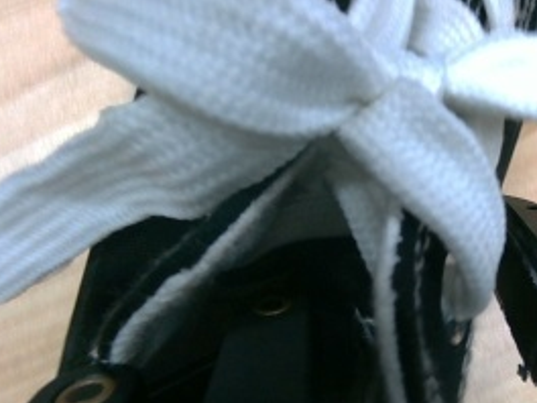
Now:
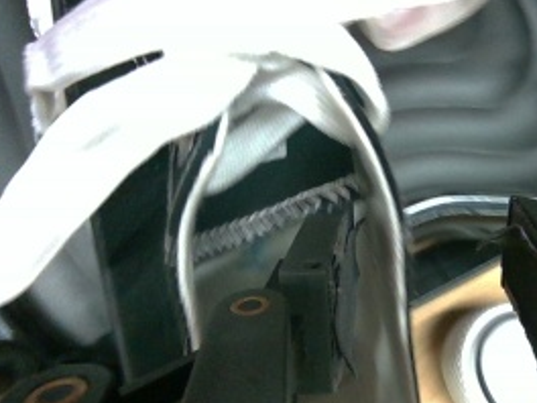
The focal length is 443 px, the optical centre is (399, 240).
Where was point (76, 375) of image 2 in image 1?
on the gripper
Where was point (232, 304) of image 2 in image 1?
on the gripper
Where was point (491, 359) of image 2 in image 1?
out of view
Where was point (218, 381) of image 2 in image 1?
on the gripper
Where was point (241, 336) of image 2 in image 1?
on the gripper
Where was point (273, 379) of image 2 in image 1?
on the gripper
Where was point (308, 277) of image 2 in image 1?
on the gripper
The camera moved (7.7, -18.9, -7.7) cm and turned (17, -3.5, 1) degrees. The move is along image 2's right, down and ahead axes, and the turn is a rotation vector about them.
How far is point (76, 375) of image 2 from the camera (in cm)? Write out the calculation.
Match in image 1: it moves with the camera, so can't triangulate
Estimated depth ~ 5.9 cm
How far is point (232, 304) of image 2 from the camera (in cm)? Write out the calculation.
Match in image 1: it moves with the camera, so can't triangulate
Estimated depth ~ 7.4 cm
